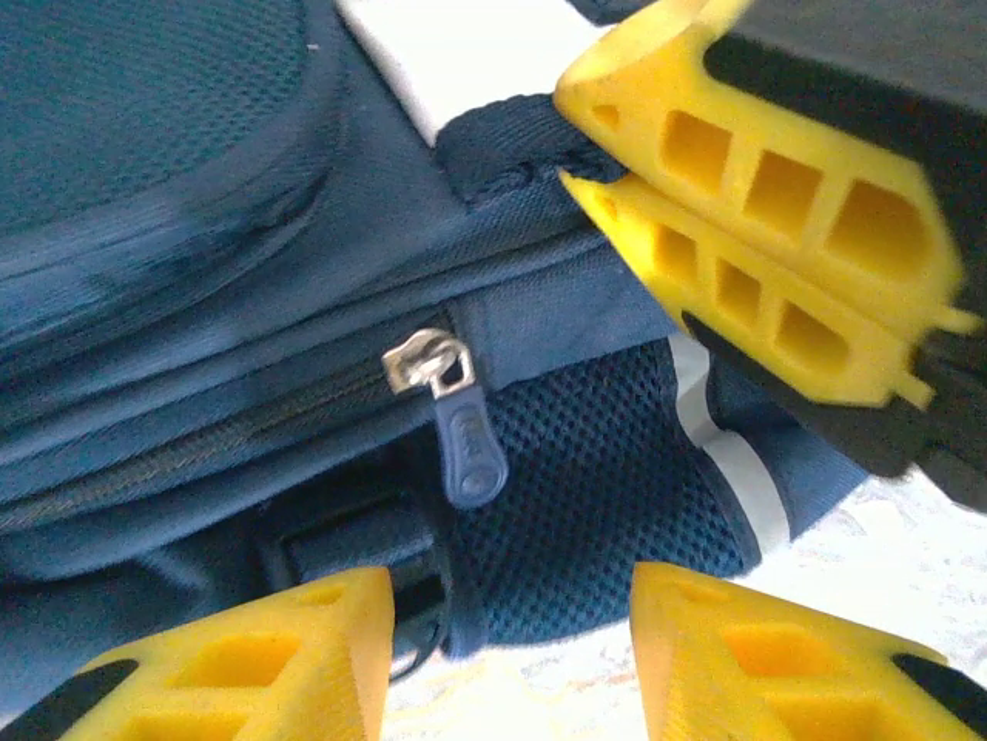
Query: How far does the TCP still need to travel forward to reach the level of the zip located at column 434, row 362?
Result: 4 centimeters.
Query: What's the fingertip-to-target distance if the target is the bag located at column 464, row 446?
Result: About 4 centimeters straight-line.
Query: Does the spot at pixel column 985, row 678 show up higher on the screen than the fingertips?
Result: No.
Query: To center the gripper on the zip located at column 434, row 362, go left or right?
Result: Left, as far as I can tell.
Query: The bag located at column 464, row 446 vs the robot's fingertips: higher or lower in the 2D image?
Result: In the 2D image, the bag located at column 464, row 446 appears higher than the robot's fingertips.
